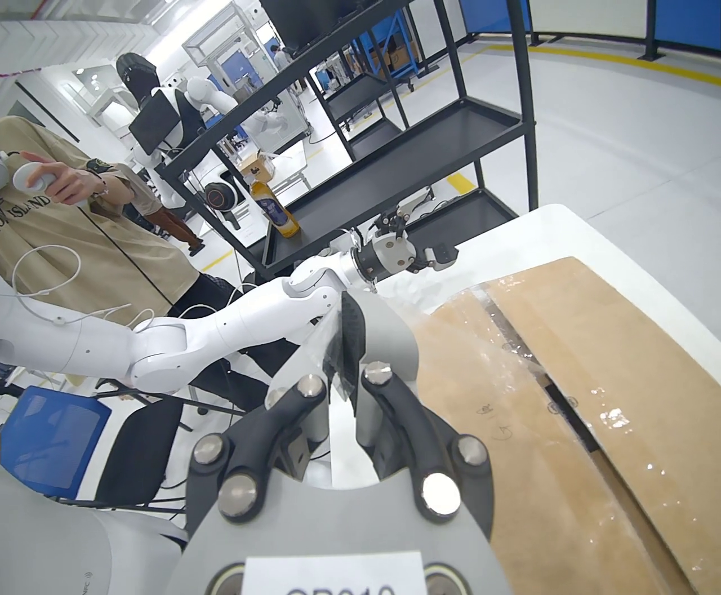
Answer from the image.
Input: Give the depth of the spot at pixel (388, 376) relative to the camera. Give it in centimeters.
Output: about 8.4 centimetres
Input: Which is closer: the spot at pixel (533, 555), the spot at pixel (631, 564)?
Output: the spot at pixel (631, 564)
Input: From the camera's point of view, which is nearer: the spot at pixel (503, 54) or the spot at pixel (534, 346)?
Output: the spot at pixel (534, 346)
